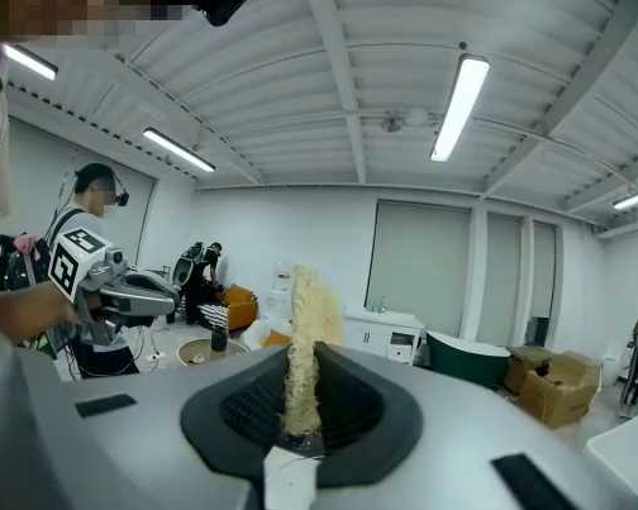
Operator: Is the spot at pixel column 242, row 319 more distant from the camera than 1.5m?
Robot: Yes.
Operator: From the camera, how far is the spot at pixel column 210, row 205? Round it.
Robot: Approximately 4.0m.
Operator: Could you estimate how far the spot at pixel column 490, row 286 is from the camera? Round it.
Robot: Approximately 2.4m.
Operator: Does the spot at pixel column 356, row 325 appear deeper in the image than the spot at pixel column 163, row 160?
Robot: No.
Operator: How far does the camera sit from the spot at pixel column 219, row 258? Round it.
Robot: Approximately 3.7m.
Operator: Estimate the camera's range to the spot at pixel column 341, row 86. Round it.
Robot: Approximately 1.2m.
